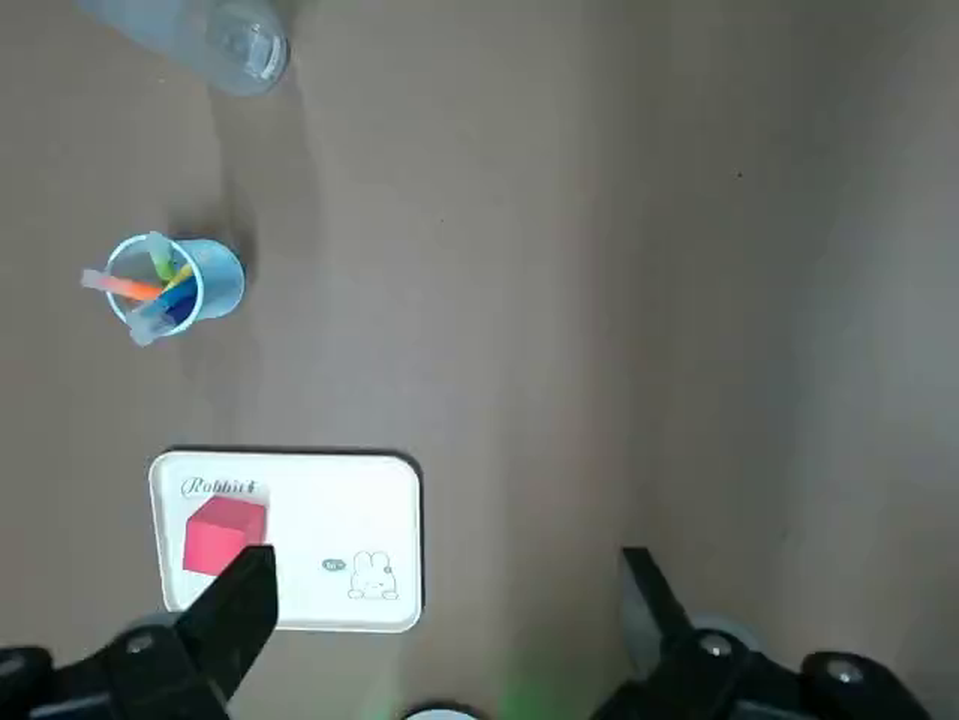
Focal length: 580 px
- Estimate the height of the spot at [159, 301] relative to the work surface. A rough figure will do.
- It's 92 mm up.
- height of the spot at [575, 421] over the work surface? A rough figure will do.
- Its height is 0 mm.
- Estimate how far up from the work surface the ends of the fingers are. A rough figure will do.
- The tips are 461 mm up.
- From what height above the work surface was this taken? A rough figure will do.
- It's 603 mm up.
